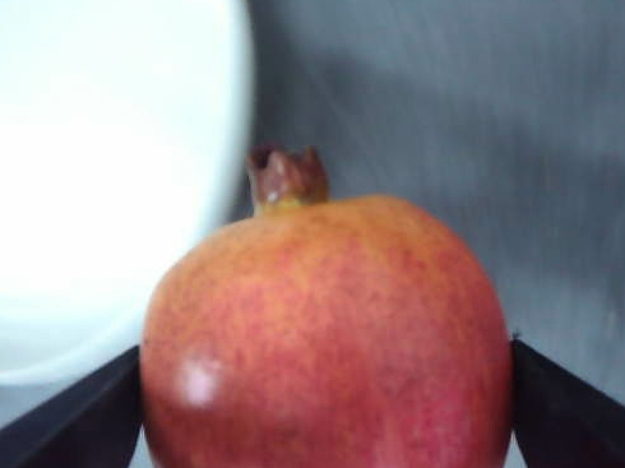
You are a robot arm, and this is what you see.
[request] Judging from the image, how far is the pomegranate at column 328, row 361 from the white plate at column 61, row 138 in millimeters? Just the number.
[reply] 154
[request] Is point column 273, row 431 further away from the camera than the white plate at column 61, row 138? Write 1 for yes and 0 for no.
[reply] 0
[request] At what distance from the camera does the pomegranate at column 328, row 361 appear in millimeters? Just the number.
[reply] 86
